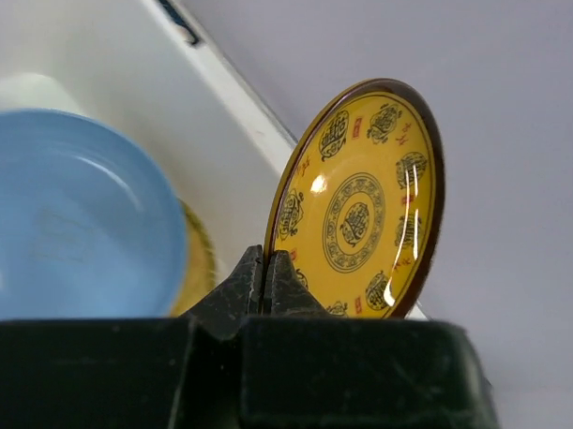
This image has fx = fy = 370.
From where the picture was taken, the surface at (161, 212) is about 0.338 m away.
Relative to the camera, the surface at (56, 60) sits at a depth of 0.338 m.
The surface at (326, 37) has a depth from the camera of 0.526 m.
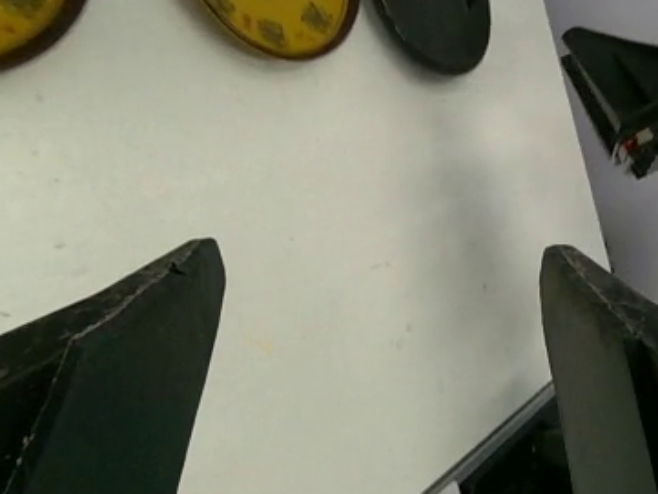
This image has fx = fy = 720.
From where the picture was taken, the surface at (144, 112) is about 0.380 m away.
Relative to the camera, the surface at (596, 159) sits at a depth of 0.772 m.
The surface at (445, 288) has a depth from the camera of 0.539 m.
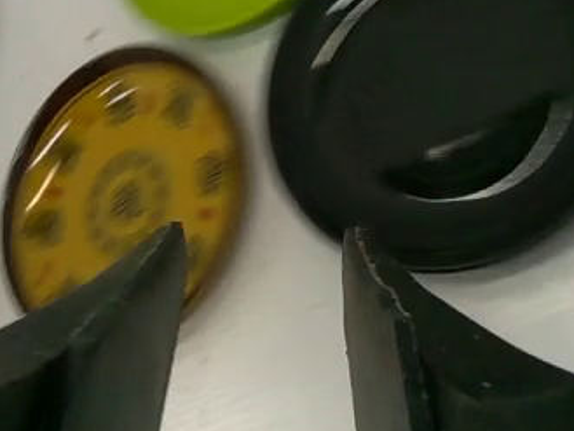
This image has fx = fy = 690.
From where the picture was taken, the surface at (503, 68) is about 0.249 m away.
Relative to the camera, the surface at (20, 68) sits at a depth of 0.412 m.
The surface at (37, 212) has a depth from the camera of 0.364 m.
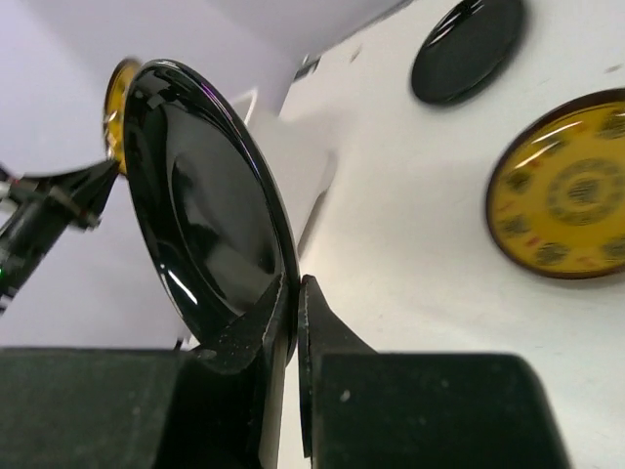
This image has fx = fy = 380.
From where the picture was taken, the surface at (528, 163) is about 0.329 m away.
Relative to the camera, the surface at (489, 202) sits at a depth of 0.338 m.
The surface at (134, 297) has a depth from the camera of 0.841 m.
